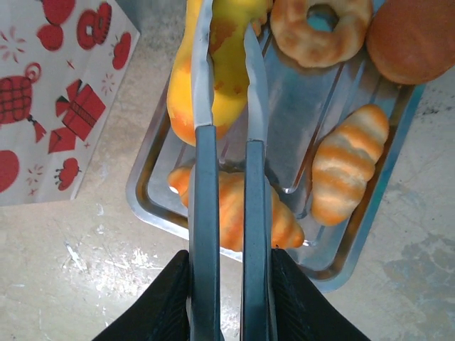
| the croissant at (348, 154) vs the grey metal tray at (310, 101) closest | The croissant. |
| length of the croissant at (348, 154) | 5.2 inches. |
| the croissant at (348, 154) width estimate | 2.3 inches. |
